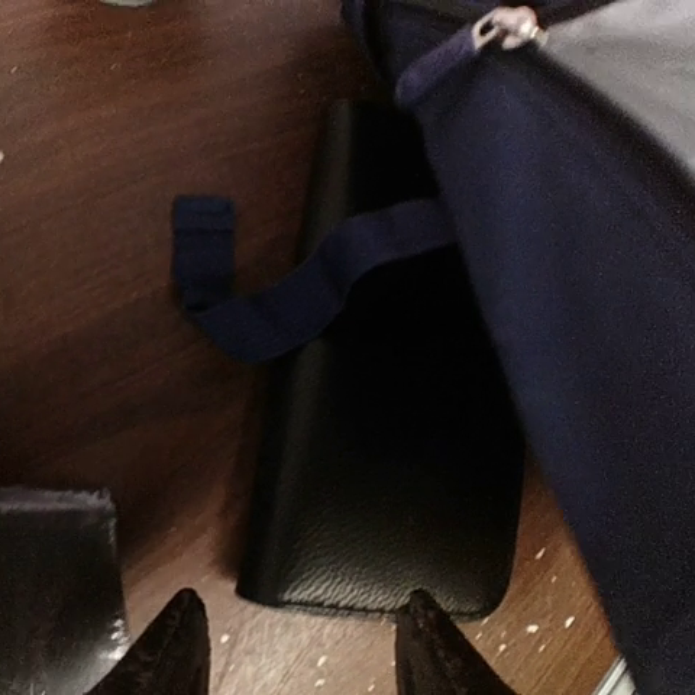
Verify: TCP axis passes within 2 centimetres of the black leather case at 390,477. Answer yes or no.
no
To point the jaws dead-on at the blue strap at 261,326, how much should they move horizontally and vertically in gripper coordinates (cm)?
In the gripper's frame, pointing the fingers straight at the blue strap at 261,326 calls for a shift of 1 centimetre to the left and 3 centimetres up.
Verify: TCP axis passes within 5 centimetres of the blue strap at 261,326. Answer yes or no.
yes
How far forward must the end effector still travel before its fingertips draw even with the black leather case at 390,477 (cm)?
The forward distance from the fingertips along the tool axis to the black leather case at 390,477 is 7 centimetres.
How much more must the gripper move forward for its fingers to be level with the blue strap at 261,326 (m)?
Measured along the approach axis, the fingertips are short of the blue strap at 261,326 by 0.10 metres.
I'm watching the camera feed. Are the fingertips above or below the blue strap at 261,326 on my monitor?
The fingertips appear below the blue strap at 261,326 in the image.
